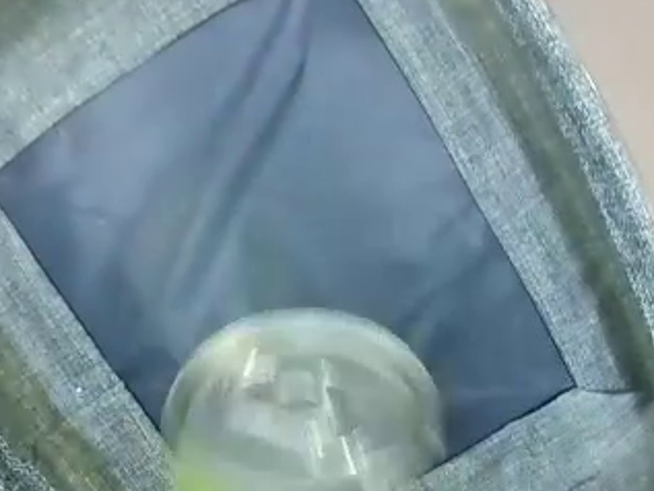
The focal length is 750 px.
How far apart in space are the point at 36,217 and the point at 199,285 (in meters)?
0.071

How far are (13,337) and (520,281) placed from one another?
0.204 meters

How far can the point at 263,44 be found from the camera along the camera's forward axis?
0.899 ft

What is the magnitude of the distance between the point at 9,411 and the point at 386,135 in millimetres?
174

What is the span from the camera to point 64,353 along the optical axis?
28.3 cm

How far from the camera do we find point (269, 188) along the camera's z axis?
282 millimetres

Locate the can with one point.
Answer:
(298, 430)

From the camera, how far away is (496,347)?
0.295m

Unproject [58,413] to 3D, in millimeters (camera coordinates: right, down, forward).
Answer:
(-108, 66, 280)

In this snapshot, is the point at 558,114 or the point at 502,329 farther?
the point at 502,329

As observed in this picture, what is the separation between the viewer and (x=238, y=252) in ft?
0.935

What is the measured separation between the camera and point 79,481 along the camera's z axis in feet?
0.875

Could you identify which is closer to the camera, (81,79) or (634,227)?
(634,227)

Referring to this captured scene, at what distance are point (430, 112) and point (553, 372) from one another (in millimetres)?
118

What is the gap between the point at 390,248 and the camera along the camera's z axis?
0.944 ft

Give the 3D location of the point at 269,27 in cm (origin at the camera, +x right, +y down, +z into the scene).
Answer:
(-2.1, -8.3, 27.3)

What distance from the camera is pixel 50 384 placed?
0.922 ft

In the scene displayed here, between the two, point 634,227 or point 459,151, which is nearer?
point 634,227
